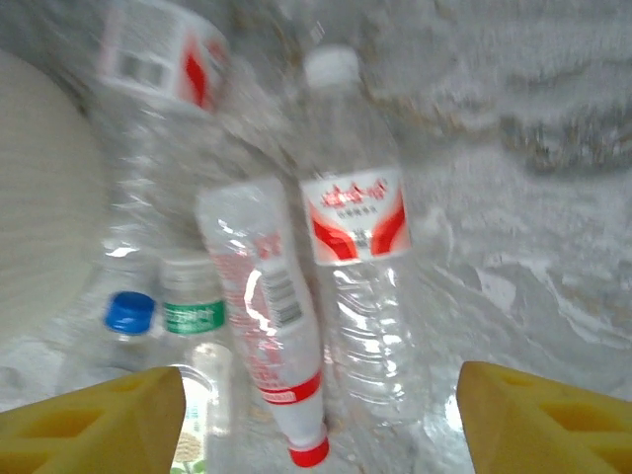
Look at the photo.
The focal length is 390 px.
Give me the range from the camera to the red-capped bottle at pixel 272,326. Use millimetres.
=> Estimated at 232 mm.
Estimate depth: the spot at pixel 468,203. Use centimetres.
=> Maybe 27 cm.
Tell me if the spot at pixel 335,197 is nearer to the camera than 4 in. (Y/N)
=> N
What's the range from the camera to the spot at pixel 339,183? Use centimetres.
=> 20 cm, roughly.
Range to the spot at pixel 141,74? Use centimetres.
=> It's 21 cm away.
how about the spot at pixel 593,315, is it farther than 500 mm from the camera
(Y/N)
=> N
